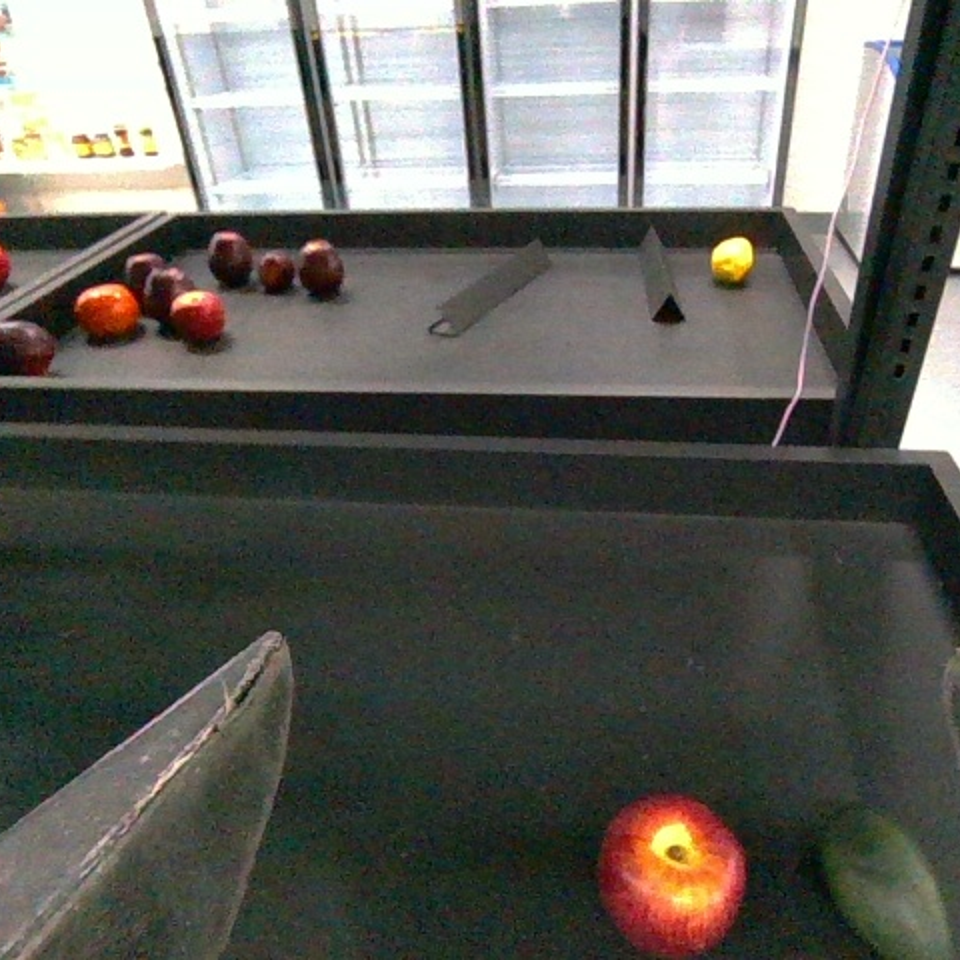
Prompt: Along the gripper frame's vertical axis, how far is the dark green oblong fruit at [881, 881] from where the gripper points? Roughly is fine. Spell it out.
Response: Down thirty-three centimetres

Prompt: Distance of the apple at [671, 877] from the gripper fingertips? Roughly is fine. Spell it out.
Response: Thirty-seven centimetres

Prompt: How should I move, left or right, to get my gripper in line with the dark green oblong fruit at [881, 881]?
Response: Right

